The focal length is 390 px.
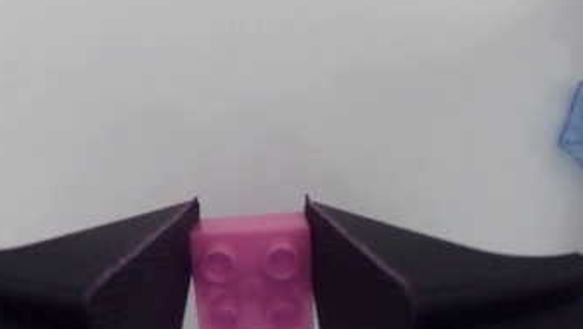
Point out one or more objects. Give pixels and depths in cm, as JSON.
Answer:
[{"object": "red duplo brick", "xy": [253, 279], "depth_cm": 9.7}]

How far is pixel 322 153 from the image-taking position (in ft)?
0.45

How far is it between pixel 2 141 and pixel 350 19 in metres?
0.15

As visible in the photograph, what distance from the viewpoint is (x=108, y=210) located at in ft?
0.45

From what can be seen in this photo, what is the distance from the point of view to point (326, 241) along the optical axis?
8.6 centimetres

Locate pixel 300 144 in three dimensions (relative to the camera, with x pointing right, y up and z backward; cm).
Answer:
(0.3, 0.7, -13.8)

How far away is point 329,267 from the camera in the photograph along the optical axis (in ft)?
0.28

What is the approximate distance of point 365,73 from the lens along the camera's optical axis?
0.14m

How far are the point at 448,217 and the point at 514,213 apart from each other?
0.03 meters

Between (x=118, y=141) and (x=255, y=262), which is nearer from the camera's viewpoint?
(x=255, y=262)

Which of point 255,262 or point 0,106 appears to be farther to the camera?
point 0,106

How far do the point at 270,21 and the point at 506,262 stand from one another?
0.11 meters

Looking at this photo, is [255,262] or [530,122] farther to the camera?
[530,122]

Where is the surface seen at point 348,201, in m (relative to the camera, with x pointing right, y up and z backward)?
(0.021, -0.014, -0.140)

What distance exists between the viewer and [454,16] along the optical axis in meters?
0.14

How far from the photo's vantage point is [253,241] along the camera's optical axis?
3.78 inches

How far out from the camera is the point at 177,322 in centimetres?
8.7

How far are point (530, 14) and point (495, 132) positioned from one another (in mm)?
56
